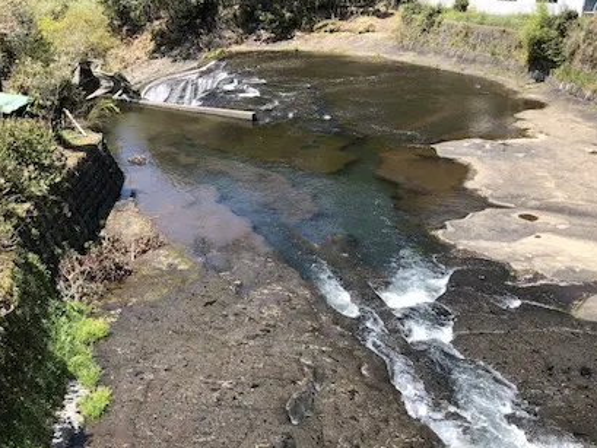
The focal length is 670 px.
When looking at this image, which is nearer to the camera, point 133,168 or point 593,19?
point 133,168

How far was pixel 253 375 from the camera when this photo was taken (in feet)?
42.4

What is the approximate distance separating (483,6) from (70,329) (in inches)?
1614

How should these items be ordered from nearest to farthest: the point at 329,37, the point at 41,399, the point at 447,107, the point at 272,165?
the point at 41,399, the point at 272,165, the point at 447,107, the point at 329,37

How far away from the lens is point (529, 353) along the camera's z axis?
13.8m

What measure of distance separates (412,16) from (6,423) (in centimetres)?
4361

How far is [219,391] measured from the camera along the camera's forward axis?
12461 millimetres

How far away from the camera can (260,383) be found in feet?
41.7

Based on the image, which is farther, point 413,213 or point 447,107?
point 447,107

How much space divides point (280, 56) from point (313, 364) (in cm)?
3889

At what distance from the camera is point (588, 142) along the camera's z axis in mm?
27440

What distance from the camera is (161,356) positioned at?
44.6 feet

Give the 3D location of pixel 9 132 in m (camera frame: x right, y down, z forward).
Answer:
(-7.93, -2.52, 17.80)

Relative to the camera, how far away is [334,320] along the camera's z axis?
49.1ft

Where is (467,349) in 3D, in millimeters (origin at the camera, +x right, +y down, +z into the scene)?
(3466, 2579, 14005)

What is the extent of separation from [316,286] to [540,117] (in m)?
19.7

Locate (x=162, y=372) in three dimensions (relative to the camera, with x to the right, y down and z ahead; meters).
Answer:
(-2.69, 2.94, 13.08)

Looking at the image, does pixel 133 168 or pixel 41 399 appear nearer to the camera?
pixel 41 399

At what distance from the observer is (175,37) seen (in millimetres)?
52454

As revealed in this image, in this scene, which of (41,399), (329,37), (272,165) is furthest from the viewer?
(329,37)

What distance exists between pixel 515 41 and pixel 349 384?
108ft

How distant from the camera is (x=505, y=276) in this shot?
16.9 meters

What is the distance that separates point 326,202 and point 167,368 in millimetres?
10231
